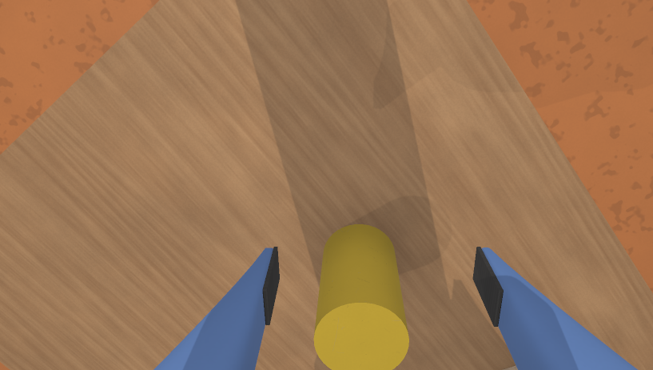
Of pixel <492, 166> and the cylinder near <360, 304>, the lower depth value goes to the cylinder near <360, 304>.
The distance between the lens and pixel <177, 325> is 29.0 cm.
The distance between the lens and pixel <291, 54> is 22.3 cm.
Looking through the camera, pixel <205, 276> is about 27.5 cm away.
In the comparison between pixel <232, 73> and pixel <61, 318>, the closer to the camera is pixel <232, 73>.
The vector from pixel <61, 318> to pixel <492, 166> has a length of 27.3 cm.
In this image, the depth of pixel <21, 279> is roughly 28.2 cm.
